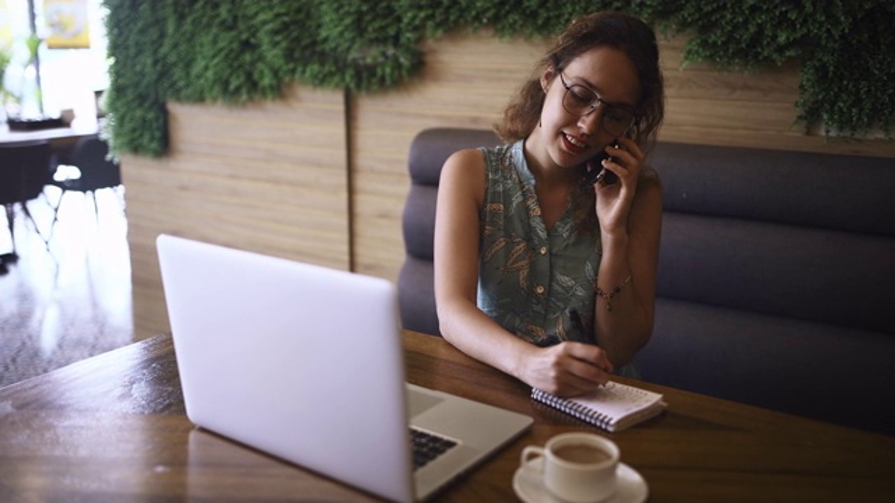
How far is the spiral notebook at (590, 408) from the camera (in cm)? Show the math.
Edges: (532, 388), (651, 418)
True size ≈ 18.8 cm
Size in pixels = sqrt((651 - 532)^2 + (418 - 388)^2) = 123 px
Focal length ≈ 820 px
Distance = focal length * true size / size in pixels = 820 * 18.8 / 123 = 125.3 cm
